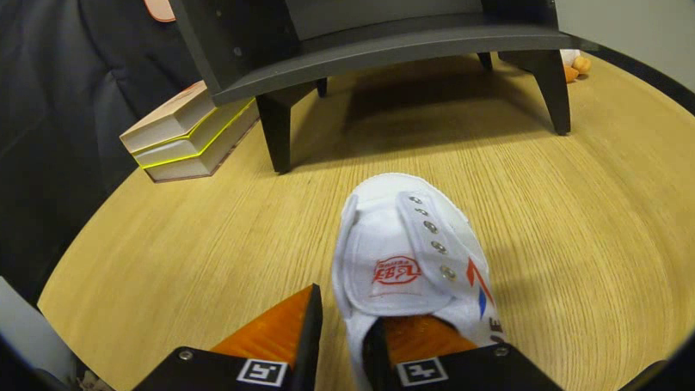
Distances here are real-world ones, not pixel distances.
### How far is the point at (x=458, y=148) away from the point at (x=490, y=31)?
About 13.2 centimetres, straight-line.

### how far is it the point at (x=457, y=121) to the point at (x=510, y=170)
10.3 centimetres or so.

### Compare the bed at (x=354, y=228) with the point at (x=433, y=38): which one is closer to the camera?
I can't spot any bed.

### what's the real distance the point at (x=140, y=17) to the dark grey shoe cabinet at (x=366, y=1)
They're about 68.2 centimetres apart.

